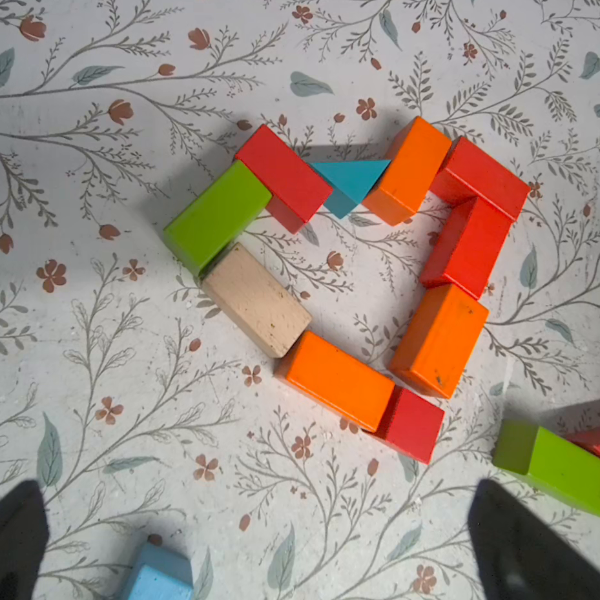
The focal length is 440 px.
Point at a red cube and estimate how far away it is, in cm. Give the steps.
Pixel: (413, 425)
Edges: (383, 413), (438, 435)
Apparent size = √((438 − 383)² + (435 − 413)²) = 59 px
Real size ≈ 3.3 cm
Distance = focal length × real size / apparent size = 440 × 3.3 / 59 = 24.6 cm
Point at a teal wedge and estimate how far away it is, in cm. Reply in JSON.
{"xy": [347, 183], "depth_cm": 27.1}
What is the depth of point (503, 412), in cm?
29.0
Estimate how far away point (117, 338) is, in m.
0.251
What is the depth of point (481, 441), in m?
0.283
